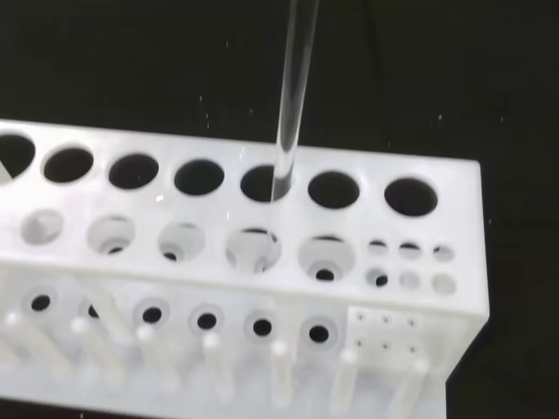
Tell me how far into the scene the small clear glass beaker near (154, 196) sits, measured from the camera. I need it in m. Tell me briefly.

There isn't a small clear glass beaker in this view.

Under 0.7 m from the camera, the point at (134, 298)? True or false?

True

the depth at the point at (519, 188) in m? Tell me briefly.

It's roughly 0.355 m from the lens.

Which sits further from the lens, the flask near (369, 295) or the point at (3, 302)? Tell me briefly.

I can't spot any flask.

